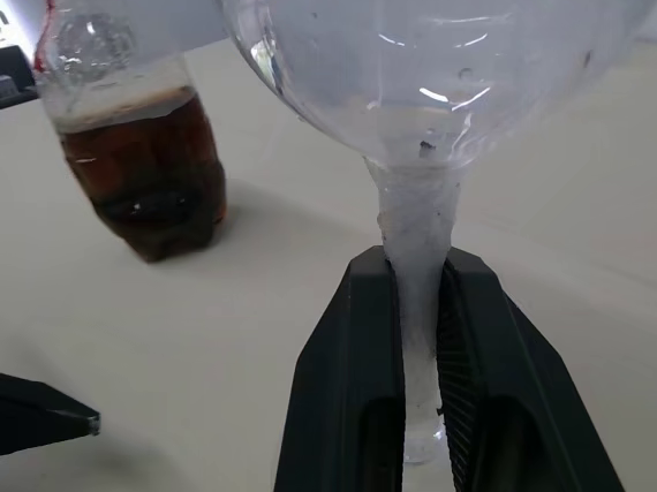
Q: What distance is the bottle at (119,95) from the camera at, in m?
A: 0.22
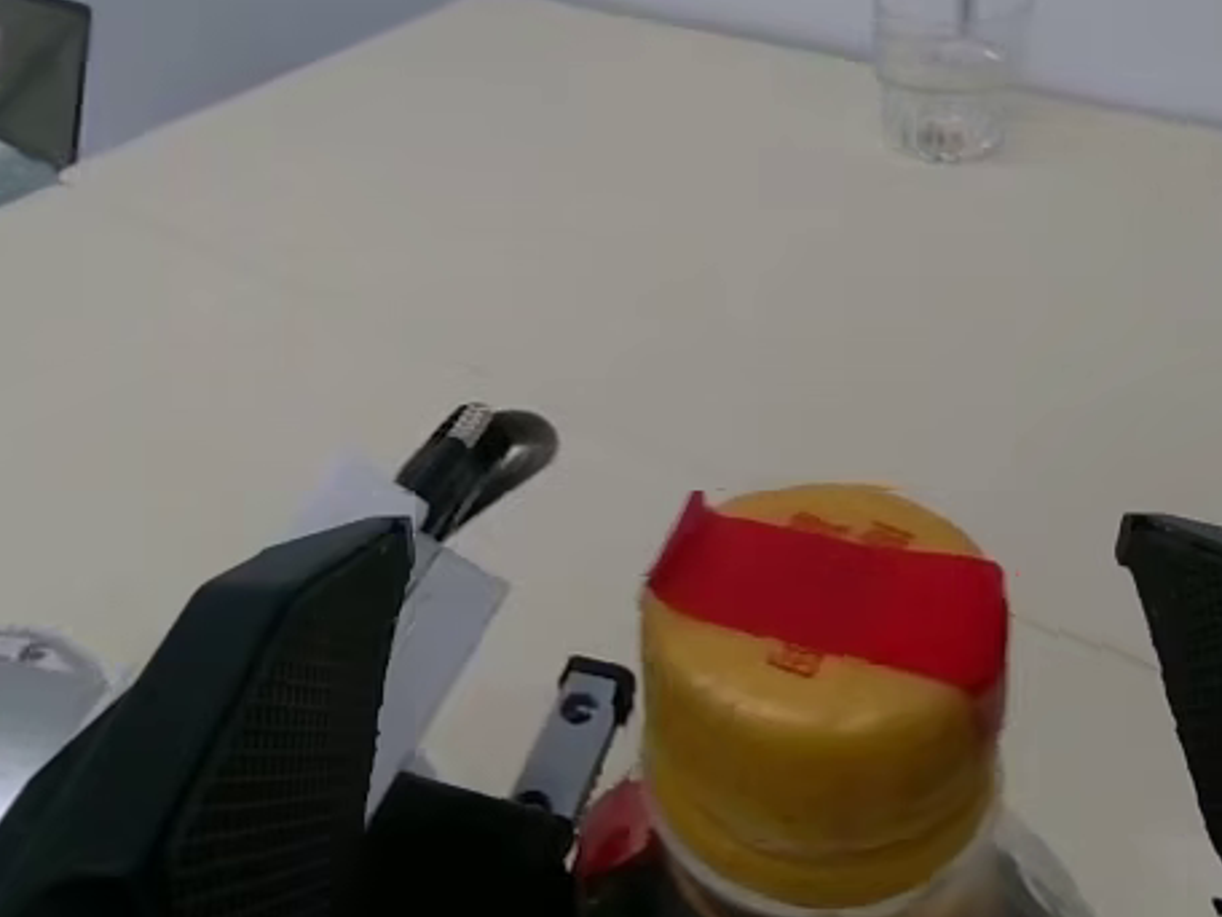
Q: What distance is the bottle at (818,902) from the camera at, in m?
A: 0.08
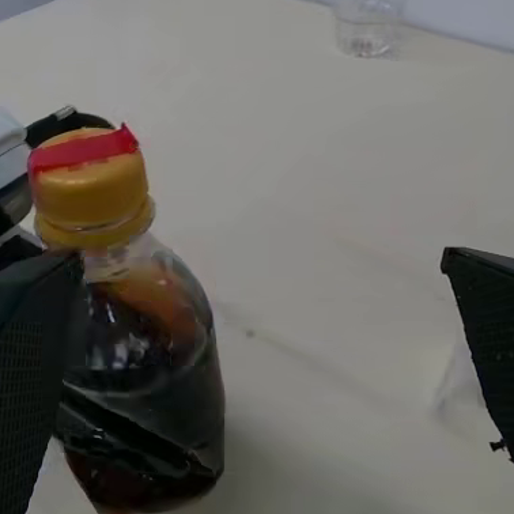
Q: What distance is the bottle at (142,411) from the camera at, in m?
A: 0.17
